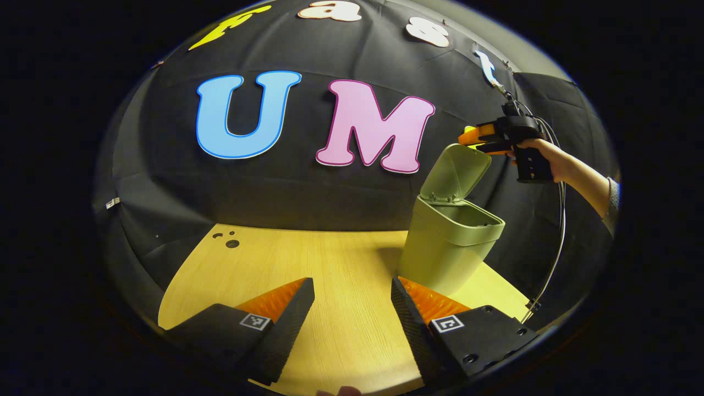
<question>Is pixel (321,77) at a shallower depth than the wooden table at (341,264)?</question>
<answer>Yep.</answer>
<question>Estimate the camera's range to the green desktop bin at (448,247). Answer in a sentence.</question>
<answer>The green desktop bin at (448,247) sits about 0.312 m away.</answer>
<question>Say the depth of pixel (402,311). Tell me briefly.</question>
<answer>Looks like 0.100 m.</answer>
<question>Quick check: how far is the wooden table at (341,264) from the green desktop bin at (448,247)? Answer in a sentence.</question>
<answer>My estimate is 0.327 m.</answer>
